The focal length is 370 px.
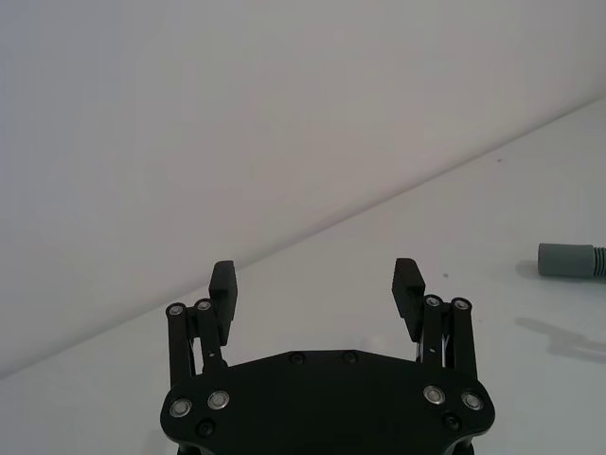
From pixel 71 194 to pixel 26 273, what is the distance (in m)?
0.085

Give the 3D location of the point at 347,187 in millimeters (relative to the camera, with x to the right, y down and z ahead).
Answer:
(58, -54, 480)

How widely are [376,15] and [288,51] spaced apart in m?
0.113

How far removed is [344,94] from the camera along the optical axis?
0.419 m

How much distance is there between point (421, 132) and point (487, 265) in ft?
0.789

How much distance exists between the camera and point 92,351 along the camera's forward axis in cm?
33.4

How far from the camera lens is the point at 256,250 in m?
0.452

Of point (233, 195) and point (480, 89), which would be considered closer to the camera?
point (233, 195)

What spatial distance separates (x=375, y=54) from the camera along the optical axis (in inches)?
16.53

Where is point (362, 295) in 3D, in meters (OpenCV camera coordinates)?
(0.057, 0.062, 0.351)

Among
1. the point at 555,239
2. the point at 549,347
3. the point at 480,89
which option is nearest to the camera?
the point at 549,347

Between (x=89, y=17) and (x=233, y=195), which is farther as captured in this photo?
(x=233, y=195)

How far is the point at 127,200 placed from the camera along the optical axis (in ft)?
1.150

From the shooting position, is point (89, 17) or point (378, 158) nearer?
point (89, 17)

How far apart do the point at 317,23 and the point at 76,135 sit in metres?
0.249

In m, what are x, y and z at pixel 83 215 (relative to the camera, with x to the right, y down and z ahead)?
(-0.199, -0.012, 0.337)

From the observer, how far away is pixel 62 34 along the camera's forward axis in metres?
0.277

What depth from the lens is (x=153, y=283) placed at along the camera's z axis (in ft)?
1.323

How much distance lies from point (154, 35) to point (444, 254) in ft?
1.084

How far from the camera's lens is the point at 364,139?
46.2 centimetres

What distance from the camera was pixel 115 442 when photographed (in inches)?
9.94

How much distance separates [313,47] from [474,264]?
268mm

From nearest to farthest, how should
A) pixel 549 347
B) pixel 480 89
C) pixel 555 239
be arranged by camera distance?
pixel 549 347
pixel 555 239
pixel 480 89
